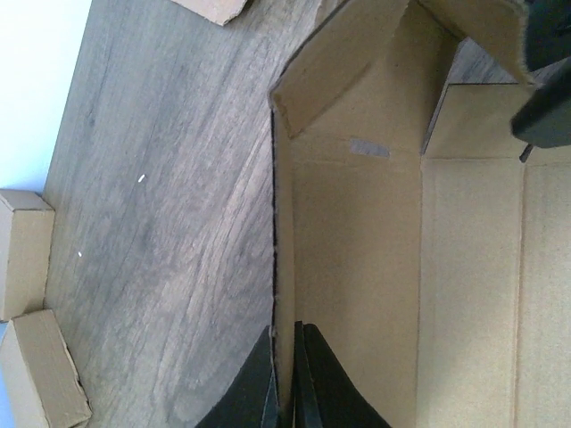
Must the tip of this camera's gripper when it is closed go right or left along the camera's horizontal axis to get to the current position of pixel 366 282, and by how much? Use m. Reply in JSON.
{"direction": "right", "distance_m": 0.033}

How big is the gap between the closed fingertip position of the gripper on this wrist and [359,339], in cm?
6.4

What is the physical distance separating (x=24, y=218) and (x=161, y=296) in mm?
297

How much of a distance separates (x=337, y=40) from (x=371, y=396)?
0.474ft

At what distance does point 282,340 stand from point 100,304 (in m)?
0.444

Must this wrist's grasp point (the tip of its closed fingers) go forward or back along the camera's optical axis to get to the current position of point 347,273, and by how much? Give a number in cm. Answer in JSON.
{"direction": "forward", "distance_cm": 5.0}

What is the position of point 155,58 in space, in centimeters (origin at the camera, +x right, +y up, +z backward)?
(-13.9, 16.6, -36.2)

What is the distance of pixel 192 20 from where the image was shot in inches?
12.80

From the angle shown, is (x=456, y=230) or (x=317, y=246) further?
(x=456, y=230)

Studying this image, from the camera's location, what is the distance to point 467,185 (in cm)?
17.1

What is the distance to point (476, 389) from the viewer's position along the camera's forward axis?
166 millimetres

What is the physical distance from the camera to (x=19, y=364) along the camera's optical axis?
1.540 feet

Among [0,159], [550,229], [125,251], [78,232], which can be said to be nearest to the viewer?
[550,229]

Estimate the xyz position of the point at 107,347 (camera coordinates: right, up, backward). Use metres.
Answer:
(-0.225, -0.162, -0.430)

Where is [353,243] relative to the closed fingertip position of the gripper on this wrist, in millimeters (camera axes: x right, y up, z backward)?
(27, 23, -54)

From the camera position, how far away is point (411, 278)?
17.7 centimetres

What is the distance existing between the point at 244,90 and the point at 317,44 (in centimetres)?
19.8

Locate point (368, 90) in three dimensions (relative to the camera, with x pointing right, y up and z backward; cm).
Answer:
(3.2, 5.1, -14.1)

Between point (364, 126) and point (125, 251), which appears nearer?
point (364, 126)

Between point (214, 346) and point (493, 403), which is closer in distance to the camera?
point (493, 403)

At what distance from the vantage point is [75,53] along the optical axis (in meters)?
0.503

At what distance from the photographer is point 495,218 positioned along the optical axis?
6.49 inches

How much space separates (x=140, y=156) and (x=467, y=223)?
333 millimetres

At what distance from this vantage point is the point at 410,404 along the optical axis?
0.573 ft

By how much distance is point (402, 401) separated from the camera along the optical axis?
0.170 metres

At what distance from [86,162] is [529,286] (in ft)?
1.637

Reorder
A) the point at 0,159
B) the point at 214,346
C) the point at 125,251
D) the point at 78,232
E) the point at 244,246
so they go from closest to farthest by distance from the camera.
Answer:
the point at 244,246 → the point at 214,346 → the point at 125,251 → the point at 78,232 → the point at 0,159
